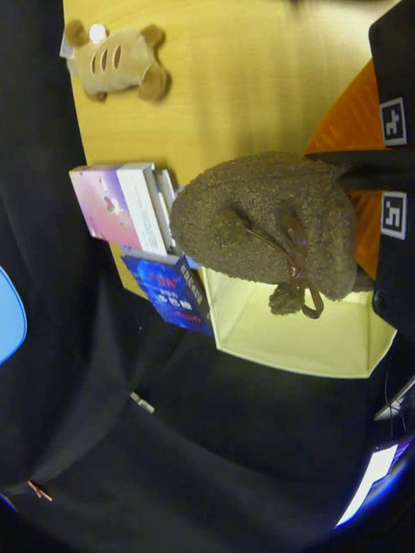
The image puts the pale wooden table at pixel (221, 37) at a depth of 10.4 inches.
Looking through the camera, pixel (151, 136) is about 17.3 inches away.
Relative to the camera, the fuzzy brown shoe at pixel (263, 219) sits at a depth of 5.1 inches.
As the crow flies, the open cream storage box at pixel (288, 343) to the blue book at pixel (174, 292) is 11.5 inches.
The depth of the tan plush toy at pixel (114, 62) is 11.8 inches.
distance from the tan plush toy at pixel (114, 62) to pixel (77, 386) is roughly 38.3 inches
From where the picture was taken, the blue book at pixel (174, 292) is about 23.2 inches away.
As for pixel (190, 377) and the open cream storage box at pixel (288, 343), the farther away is pixel (190, 377).
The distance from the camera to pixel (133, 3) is 10.5 inches.
